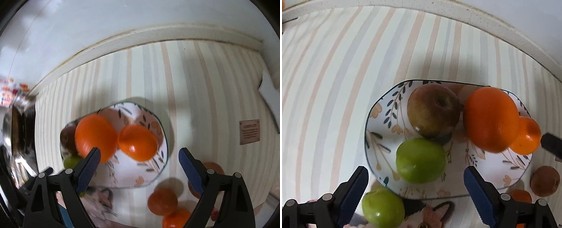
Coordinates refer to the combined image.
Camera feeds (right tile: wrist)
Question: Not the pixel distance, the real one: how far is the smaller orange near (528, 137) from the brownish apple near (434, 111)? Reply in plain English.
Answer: Somewhere around 14.9 cm.

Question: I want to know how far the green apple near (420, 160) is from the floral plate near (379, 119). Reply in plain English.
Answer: The distance is about 8.0 cm.

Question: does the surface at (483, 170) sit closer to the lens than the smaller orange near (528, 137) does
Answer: No.

